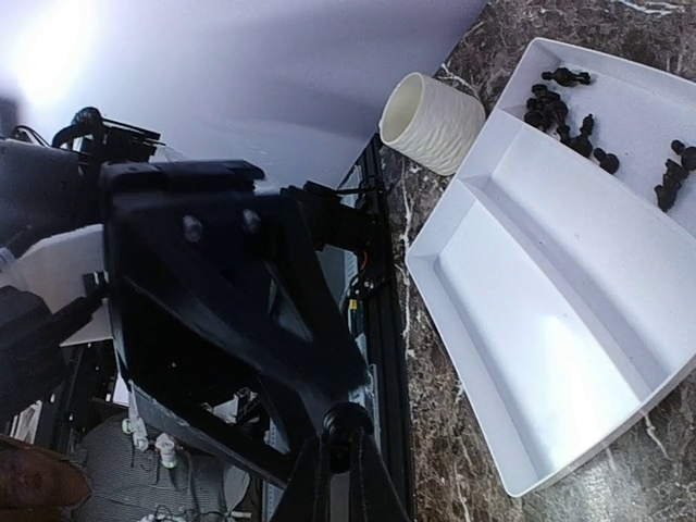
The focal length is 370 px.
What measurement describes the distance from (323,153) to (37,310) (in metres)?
0.645

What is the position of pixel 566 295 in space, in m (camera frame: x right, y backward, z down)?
(0.165, -0.235, 0.024)

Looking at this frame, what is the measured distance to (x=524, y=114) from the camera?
294mm

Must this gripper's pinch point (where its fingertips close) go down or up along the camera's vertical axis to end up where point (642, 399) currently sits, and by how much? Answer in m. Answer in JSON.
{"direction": "down", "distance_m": 0.029}

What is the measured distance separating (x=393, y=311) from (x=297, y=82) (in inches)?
15.71

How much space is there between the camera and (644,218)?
185 millimetres

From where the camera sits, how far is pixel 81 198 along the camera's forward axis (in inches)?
6.21

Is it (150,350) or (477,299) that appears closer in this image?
(150,350)

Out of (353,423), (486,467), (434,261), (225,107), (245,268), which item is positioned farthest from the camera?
(225,107)

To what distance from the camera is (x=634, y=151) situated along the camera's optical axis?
197mm

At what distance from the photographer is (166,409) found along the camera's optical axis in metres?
0.118

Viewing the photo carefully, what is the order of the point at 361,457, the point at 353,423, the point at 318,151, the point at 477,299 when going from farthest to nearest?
the point at 318,151
the point at 477,299
the point at 353,423
the point at 361,457

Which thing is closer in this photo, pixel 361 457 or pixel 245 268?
pixel 361 457

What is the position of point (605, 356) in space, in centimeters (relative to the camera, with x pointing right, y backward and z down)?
(17.2, -19.2, 6.0)

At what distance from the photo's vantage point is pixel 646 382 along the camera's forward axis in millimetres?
159

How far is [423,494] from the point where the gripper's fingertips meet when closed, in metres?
0.283

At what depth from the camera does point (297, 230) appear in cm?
12.5

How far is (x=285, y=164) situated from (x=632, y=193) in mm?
612

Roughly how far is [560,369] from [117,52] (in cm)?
72.9

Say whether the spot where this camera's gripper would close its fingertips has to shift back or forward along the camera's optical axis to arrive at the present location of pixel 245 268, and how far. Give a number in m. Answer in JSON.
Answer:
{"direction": "forward", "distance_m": 0.031}

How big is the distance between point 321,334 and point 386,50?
0.554 meters

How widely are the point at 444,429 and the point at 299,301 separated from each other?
0.894 ft

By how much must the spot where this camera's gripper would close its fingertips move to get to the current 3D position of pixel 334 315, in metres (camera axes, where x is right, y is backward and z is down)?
(-0.001, -0.010, -0.037)

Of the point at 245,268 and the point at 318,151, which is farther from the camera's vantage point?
the point at 318,151

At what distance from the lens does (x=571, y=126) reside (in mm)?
254

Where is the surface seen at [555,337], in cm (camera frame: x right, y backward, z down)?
(15.7, -23.4, 5.4)

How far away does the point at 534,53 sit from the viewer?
0.884 ft
